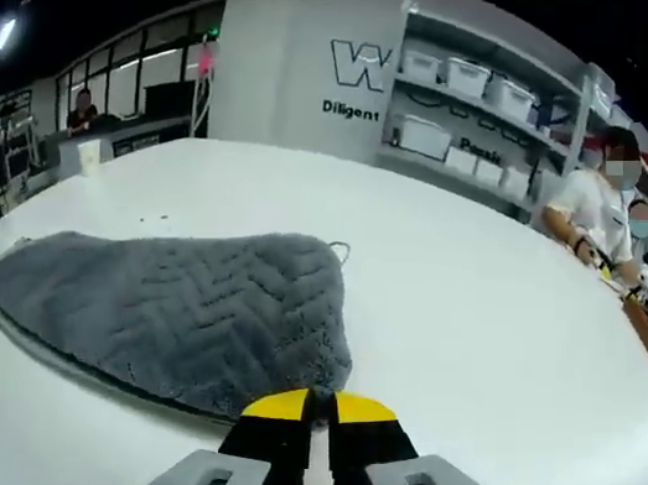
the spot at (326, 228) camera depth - 35.4 cm.
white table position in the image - (483, 323)
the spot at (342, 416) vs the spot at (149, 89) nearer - The spot at (342, 416).
